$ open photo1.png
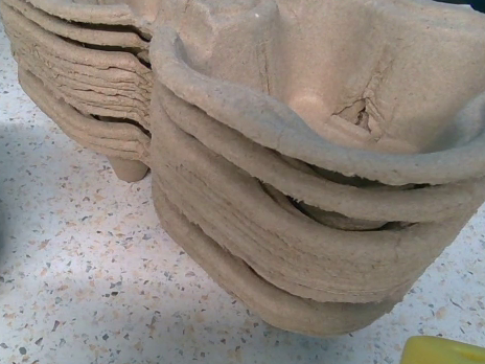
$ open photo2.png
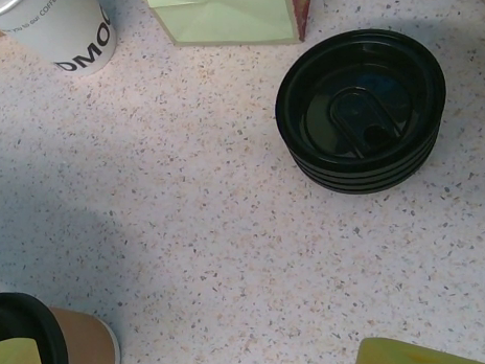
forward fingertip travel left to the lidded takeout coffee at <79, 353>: 0.108 m
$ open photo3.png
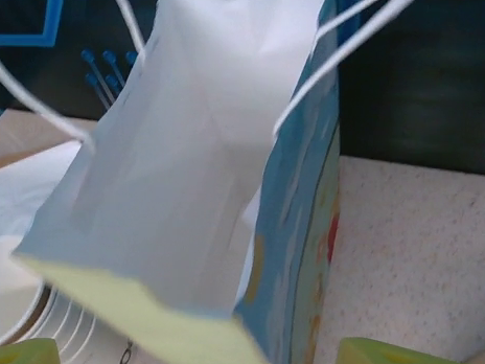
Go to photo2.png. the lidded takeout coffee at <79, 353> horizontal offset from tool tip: left: 0.067 m
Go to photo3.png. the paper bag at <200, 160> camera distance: 0.359 m
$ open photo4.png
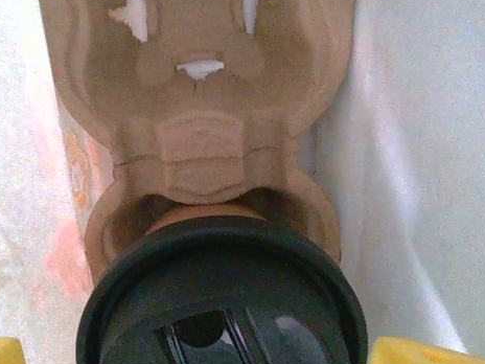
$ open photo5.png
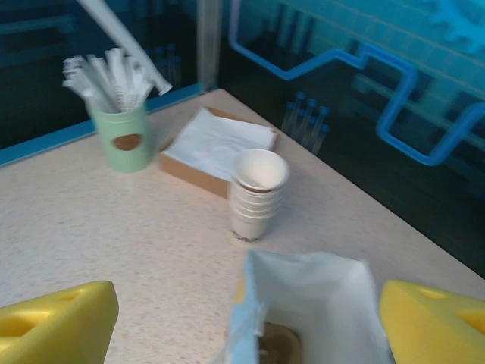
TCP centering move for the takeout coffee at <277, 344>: right: 0.047 m, then down: 0.333 m
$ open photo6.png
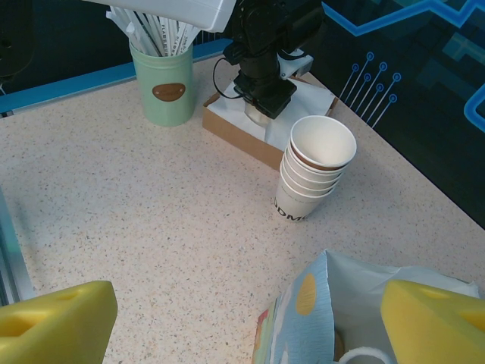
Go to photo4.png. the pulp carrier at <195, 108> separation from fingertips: 0.089 m
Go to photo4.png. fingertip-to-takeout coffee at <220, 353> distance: 0.012 m
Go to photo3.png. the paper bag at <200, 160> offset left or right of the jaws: right: 0.006 m
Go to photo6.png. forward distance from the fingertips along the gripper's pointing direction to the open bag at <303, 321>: 0.074 m
